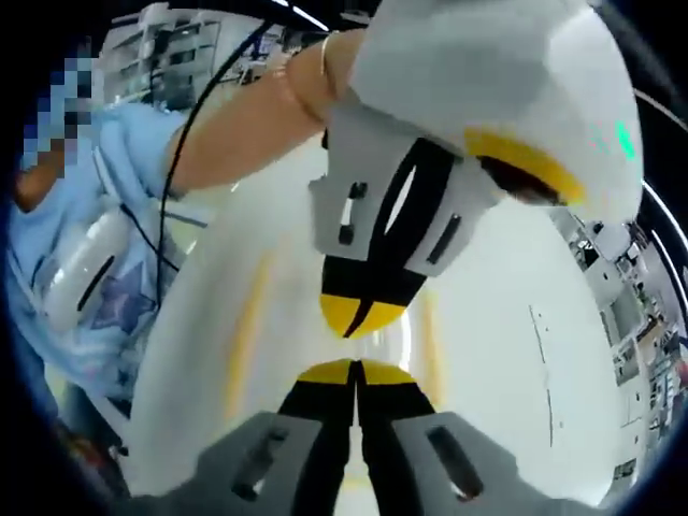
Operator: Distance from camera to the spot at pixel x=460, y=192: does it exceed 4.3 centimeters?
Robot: yes
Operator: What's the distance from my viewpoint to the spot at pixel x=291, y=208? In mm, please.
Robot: ~361 millimeters
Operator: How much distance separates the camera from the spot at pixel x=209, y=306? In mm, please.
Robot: ~204 millimeters
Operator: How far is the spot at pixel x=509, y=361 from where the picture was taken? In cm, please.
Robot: ~25.5 centimeters
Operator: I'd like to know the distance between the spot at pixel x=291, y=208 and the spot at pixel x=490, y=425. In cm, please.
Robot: ~43.3 centimeters
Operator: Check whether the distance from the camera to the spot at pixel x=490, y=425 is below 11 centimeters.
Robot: no
